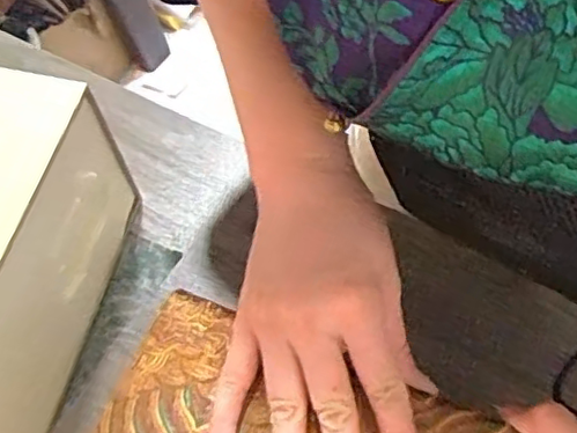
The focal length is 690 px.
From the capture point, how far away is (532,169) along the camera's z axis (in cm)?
24.3

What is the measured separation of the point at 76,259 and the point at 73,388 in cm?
10.2

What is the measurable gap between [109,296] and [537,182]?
419 millimetres

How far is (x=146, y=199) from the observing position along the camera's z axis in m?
0.625

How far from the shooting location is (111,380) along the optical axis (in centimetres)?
56.4

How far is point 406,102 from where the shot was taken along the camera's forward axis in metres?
0.246

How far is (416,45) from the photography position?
23.1 cm

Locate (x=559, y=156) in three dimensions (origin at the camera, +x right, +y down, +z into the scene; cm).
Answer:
(9.4, -2.1, 23.0)

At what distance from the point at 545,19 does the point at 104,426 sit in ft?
0.916

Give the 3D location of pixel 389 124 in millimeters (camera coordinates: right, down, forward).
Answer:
(39, -36, 259)

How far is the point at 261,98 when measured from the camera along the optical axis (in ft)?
1.205

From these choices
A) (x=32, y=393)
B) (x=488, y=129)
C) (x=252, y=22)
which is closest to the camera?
(x=488, y=129)

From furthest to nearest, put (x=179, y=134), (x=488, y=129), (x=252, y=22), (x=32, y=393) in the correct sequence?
(x=179, y=134), (x=32, y=393), (x=252, y=22), (x=488, y=129)

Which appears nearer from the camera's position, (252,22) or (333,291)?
(333,291)

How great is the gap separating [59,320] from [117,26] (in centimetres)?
112.0

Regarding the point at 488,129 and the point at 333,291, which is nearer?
the point at 488,129

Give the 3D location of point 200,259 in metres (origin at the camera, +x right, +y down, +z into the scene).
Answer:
(-0.071, 0.033, 0.592)

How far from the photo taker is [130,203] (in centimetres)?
59.9

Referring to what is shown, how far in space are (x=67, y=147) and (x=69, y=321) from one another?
0.478 feet

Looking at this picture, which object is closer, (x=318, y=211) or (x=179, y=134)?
(x=318, y=211)

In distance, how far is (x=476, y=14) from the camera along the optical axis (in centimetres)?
21.6

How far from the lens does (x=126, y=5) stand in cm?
148.4

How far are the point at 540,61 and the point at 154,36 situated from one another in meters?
1.444
